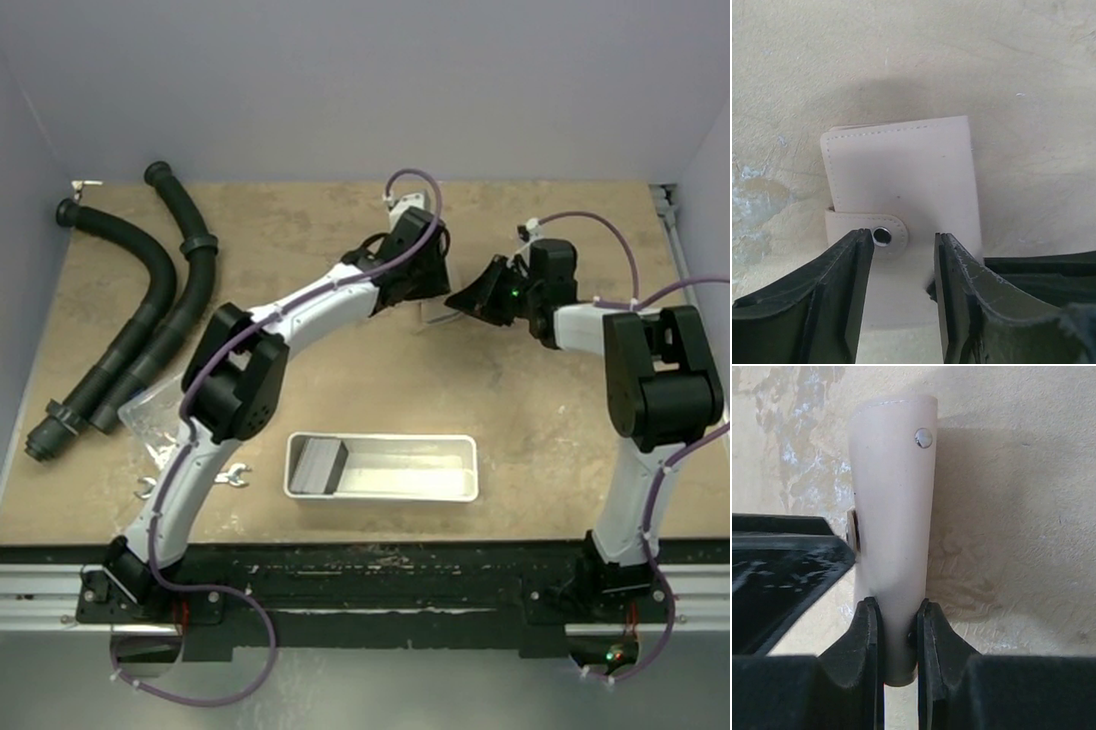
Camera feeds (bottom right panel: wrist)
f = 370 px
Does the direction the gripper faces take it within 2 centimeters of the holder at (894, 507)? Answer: No
